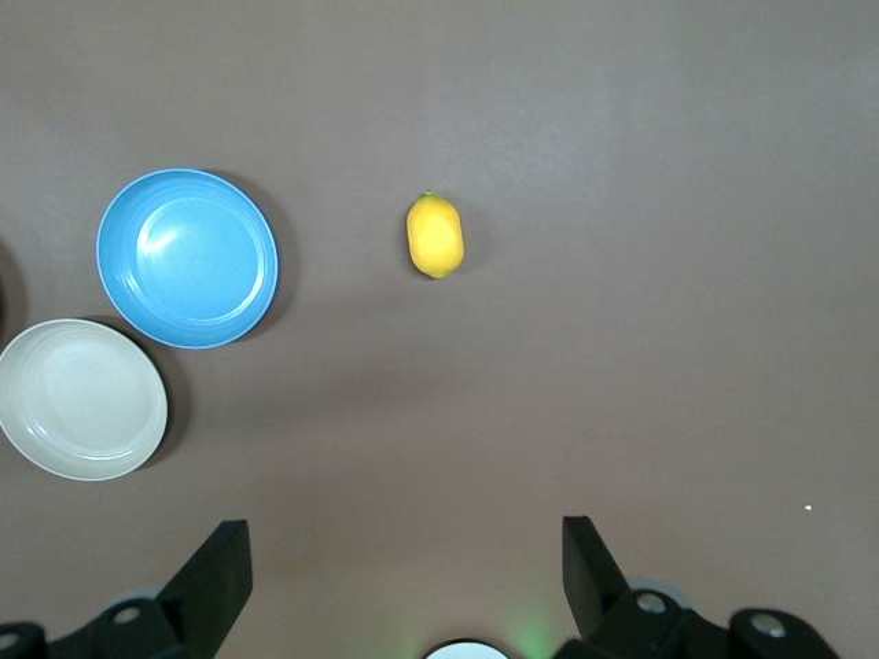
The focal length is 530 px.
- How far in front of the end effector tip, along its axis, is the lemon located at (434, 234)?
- ~40.0 cm.
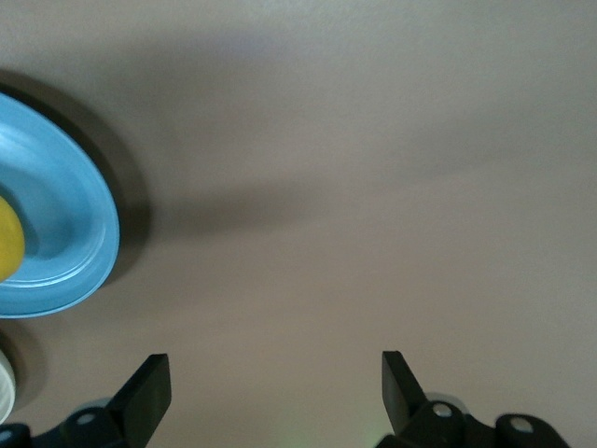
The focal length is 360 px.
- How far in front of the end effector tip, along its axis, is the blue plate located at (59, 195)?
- ~13.3 cm.
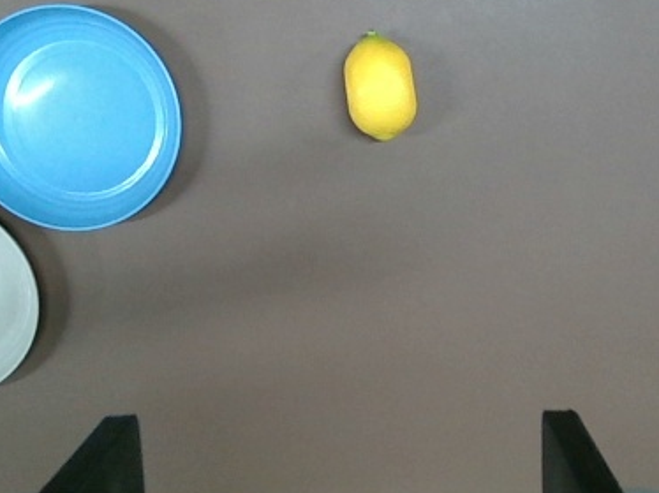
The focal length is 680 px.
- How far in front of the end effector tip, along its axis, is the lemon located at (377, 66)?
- ~40.8 cm.
